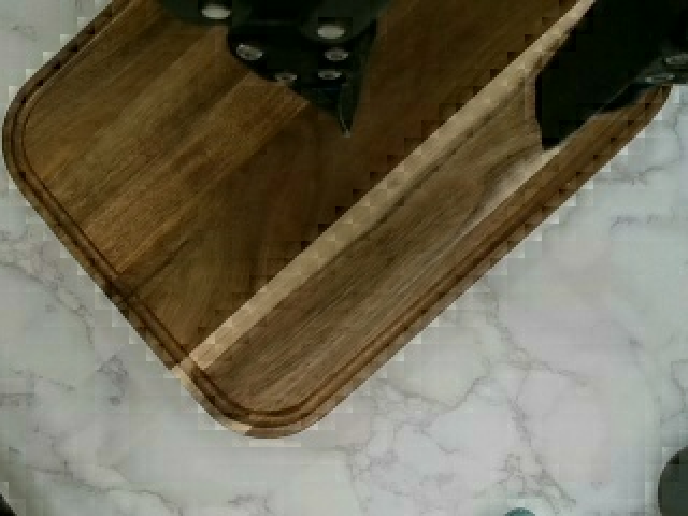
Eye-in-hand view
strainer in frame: NO
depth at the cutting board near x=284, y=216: 17 inches
